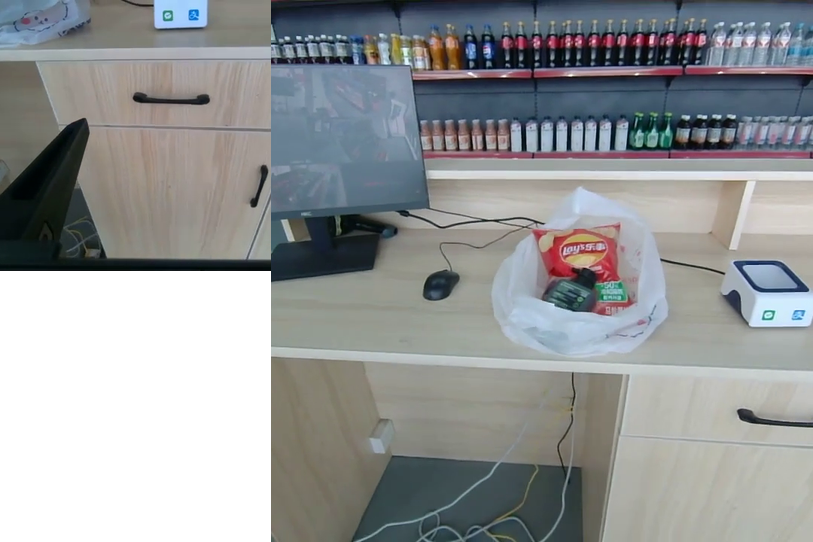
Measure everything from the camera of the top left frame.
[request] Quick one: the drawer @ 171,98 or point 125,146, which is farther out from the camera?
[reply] The more distant is point 125,146.
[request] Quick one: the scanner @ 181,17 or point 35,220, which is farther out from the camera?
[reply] The more distant is the scanner @ 181,17.
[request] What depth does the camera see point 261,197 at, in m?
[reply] Depth: 0.498 m.
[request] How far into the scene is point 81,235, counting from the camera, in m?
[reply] About 1.119 m from the camera.
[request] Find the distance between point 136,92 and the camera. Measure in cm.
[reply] About 39.8 cm from the camera.
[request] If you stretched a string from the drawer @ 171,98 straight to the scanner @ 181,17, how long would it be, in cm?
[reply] Straight line: 13.5 cm.
